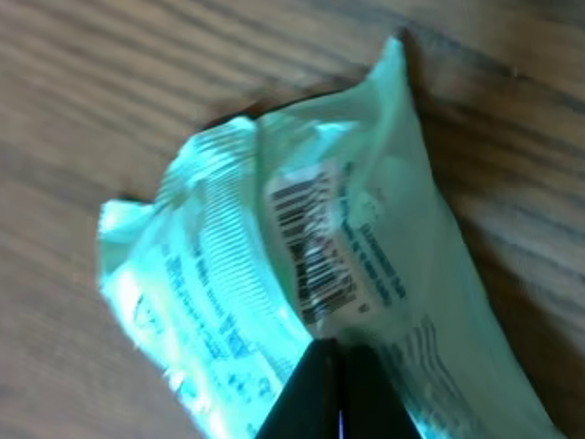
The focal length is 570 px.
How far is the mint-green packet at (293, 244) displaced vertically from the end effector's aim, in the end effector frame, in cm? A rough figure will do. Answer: 2 centimeters up.
